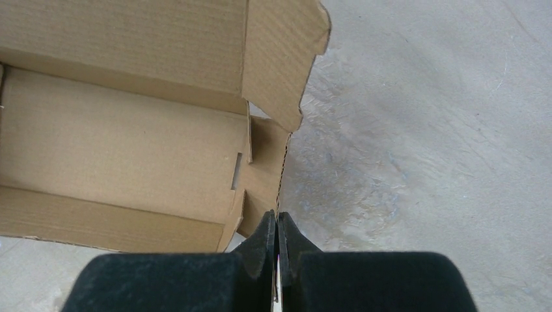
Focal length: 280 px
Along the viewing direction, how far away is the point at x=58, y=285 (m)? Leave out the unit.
0.238

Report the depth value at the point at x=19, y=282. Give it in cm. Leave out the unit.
24.2

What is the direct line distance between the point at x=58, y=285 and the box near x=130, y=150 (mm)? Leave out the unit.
140

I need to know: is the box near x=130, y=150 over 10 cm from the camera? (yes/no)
Yes.

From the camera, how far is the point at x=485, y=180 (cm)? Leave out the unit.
20.6

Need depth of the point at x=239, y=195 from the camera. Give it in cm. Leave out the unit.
21.1

